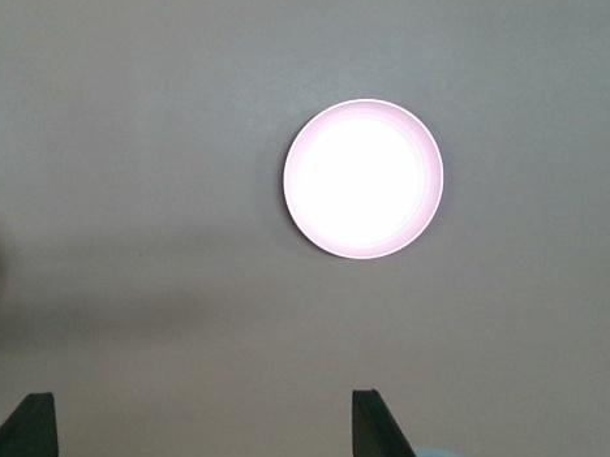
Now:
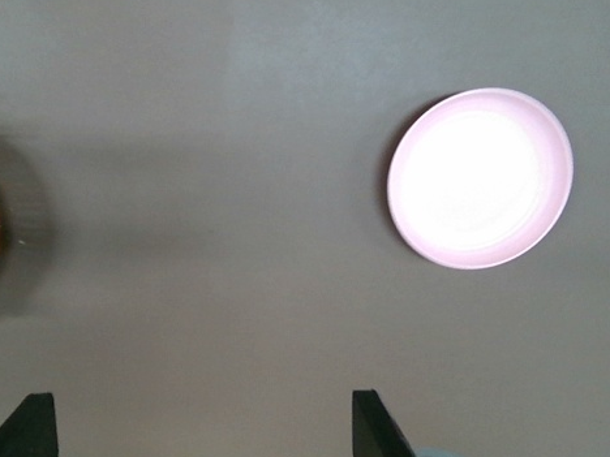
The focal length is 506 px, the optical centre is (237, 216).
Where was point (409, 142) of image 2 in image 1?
[298, 152]
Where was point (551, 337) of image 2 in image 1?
[463, 314]
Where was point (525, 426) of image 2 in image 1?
[458, 403]
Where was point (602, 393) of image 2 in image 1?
[521, 361]
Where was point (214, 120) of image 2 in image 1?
[130, 157]
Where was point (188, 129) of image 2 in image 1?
[109, 168]
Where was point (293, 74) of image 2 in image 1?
[191, 110]
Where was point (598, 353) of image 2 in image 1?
[509, 323]
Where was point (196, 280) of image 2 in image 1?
[133, 300]
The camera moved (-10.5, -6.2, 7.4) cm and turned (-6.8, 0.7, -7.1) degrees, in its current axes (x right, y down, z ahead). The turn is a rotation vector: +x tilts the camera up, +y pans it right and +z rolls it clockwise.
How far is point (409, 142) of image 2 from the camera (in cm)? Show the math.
In image 1: (298, 152)
Lens distortion: small
With the camera's turn undone = (298, 152) rotated by (6.8, -0.7, 7.1) degrees = (304, 98)
Disparity in x = 304 - 409 = -105 px
Pixels from centre = 304 - 237 = 67 px
Depth = (focal length * move right - pixels from centre * move ahead) / disparity = (506 * (-10.5) - 67 * 7.4) / (-105) = (-5313 - 495.8) / (-105) = -5808.8 / (-105) = 55.3 cm
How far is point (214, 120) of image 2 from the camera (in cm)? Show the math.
In image 1: (130, 157)
Lens distortion: small
With the camera's turn undone = (130, 157) rotated by (6.8, -0.7, 7.1) degrees = (133, 81)
Disparity in x = 133 - 214 = -81 px
Pixels from centre = 133 - 237 = -104 px
Depth = (focal length * move right - pixels from centre * move ahead) / disparity = (506 * (-10.5) - (-104) * 7.4) / (-81) = (-5313 - (-769.6)) / (-81) = -4543.4 / (-81) = 56.1 cm
